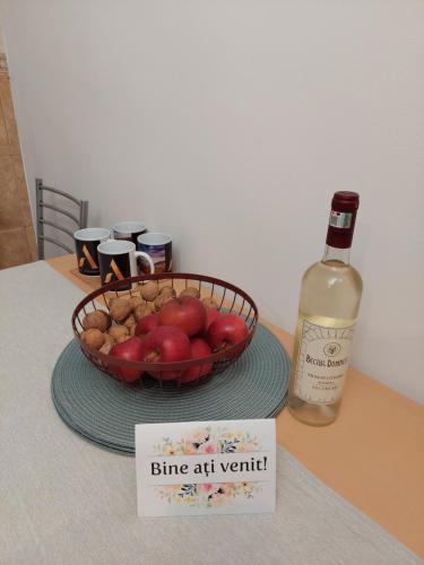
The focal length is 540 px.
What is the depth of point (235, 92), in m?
0.92
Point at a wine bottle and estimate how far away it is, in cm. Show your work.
Pixel: (326, 322)
Endpoints: (310, 424), (346, 193)
Apparent size = √((346 - 310)² + (424 - 193)²) = 234 px
Physical size ≈ 30.1 cm
Distance = focal length × physical size / apparent size = 540 × 30.1 / 234 = 69.5 cm
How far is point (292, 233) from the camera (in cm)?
90.2
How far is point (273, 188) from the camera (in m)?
0.91
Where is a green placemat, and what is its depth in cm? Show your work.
Pixel: (156, 405)
Endpoints: (57, 407), (287, 380)
Apparent size = √((287 - 57)² + (407 - 380)²) = 232 px
Physical size ≈ 33.1 cm
Distance = focal length × physical size / apparent size = 540 × 33.1 / 232 = 77.0 cm
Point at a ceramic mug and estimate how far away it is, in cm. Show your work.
Pixel: (120, 261)
Endpoints: (98, 260), (153, 262)
Apparent size = √((153 - 98)² + (262 - 260)²) = 55 px
Physical size ≈ 10.7 cm
Distance = focal length × physical size / apparent size = 540 × 10.7 / 55 = 105.1 cm
